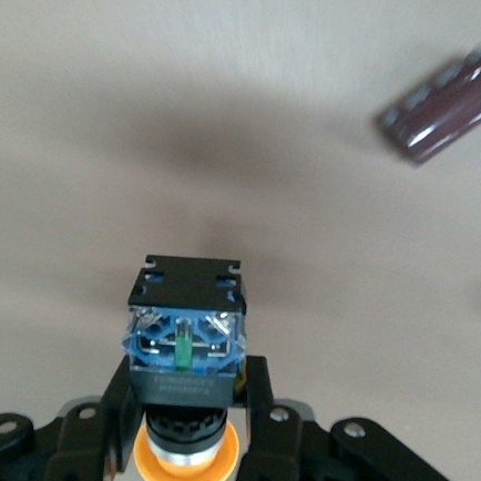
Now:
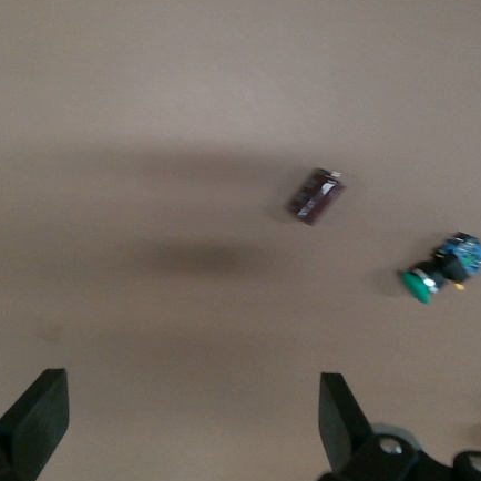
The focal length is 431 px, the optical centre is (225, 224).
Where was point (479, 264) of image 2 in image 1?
out of view
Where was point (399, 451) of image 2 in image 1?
on the gripper
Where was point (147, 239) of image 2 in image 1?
[83, 115]
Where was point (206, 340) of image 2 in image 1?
hidden
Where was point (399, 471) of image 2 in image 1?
on the gripper
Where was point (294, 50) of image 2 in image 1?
out of view
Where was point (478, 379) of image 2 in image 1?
out of view
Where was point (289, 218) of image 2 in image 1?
[377, 140]
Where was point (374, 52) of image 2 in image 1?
out of view
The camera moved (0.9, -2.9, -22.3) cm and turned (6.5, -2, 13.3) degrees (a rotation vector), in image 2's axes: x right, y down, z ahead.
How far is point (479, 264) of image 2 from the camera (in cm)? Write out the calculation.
Same point in image 1: out of view, so can't triangulate
Estimated depth ≈ 41.9 cm
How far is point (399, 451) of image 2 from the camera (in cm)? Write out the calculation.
Same point in image 1: it moves with the camera, so can't triangulate
Estimated depth ≈ 10.1 cm
